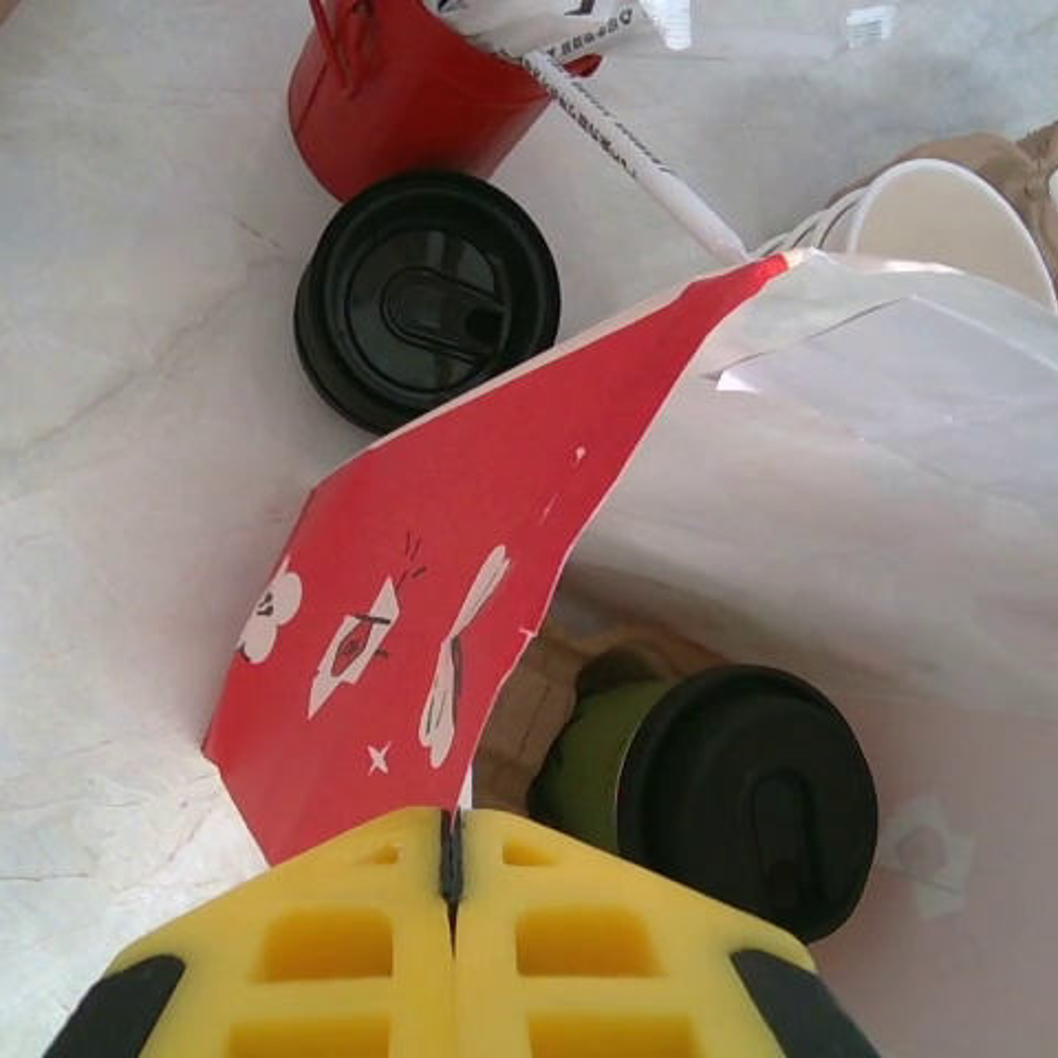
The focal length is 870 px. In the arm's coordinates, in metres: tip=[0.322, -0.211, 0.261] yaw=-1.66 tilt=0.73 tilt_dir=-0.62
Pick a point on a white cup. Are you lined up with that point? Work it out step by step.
White cup: at (955, 221)
Where the gripper would land, going straight down: (173, 726)
Offset right in the image ≈ 0.197 m
Offset up in the image ≈ 0.150 m
Image right, in the arm's axes = (cos(yaw), sin(yaw)) = (cos(-1.66), sin(-1.66)) = (-0.089, -0.996)
Image up, in the arm's axes = (-sin(yaw), cos(yaw)) = (0.996, -0.089)
Move = offset right × image right + offset up × image up = 0.197 × (-0.089, -0.996) + 0.150 × (0.996, -0.089) = (0.132, -0.210) m
Target = tip + move = (0.322, -0.211) + (0.132, -0.210) = (0.454, -0.421) m
Length of the move = √(0.132² + (-0.210)²) = 0.248 m
Lined up (within 0.02 m)? 0.248 ≥ 0.02, so no
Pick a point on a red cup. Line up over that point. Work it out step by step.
Red cup: at (404, 89)
Where the gripper would land, going straight down: (173, 726)
Offset right in the image ≈ 0.053 m
Offset up in the image ≈ 0.207 m
Image right, in the arm's axes = (cos(yaw), sin(yaw)) = (cos(-1.66), sin(-1.66)) = (-0.089, -0.996)
Image up, in the arm's axes = (-sin(yaw), cos(yaw)) = (0.996, -0.089)
Move = offset right × image right + offset up × image up = 0.053 × (-0.089, -0.996) + 0.207 × (0.996, -0.089) = (0.201, -0.071) m
Target = tip + move = (0.322, -0.211) + (0.201, -0.071) = (0.523, -0.282) m
Length of the move = √(0.201² + (-0.071)²) = 0.213 m
Lined up already (within 0.02 m)? 0.213 ≥ 0.02, so no
